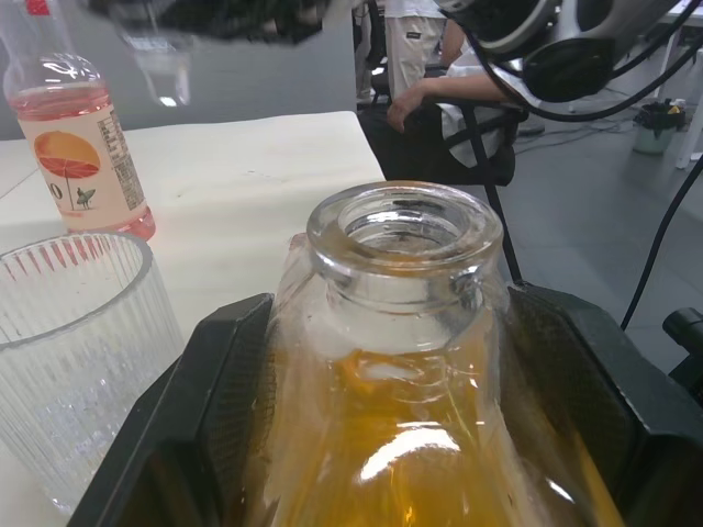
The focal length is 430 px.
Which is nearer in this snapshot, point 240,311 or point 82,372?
point 240,311

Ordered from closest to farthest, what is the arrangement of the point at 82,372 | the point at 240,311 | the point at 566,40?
the point at 240,311 < the point at 82,372 < the point at 566,40

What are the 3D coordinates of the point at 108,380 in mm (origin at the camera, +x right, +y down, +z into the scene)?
(-77, 36, 137)

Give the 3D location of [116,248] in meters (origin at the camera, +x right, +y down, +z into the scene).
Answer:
(-0.094, -0.007, 0.174)

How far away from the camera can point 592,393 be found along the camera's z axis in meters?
0.063

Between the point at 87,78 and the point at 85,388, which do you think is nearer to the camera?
the point at 85,388

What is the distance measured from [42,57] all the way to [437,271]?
32.4cm

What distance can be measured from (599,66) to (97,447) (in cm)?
32.4

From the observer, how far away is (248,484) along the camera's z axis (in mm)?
66

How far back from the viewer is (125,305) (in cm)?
13.5

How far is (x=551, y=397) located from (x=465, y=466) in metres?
0.019

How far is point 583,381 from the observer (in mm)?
65

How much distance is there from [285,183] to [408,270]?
0.384m

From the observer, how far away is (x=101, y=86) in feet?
0.977

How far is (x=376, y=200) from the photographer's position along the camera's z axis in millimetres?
92

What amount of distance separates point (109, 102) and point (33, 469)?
24.5 cm

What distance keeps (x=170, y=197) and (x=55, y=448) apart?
1.048 feet

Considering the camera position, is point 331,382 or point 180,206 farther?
point 180,206

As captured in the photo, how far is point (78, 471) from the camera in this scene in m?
0.151

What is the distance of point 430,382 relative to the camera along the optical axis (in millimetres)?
73

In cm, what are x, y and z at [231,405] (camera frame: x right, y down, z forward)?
(-1.8, 2.1, 6.4)

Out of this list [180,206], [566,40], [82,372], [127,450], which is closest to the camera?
[127,450]

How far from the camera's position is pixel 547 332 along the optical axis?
7.5 centimetres
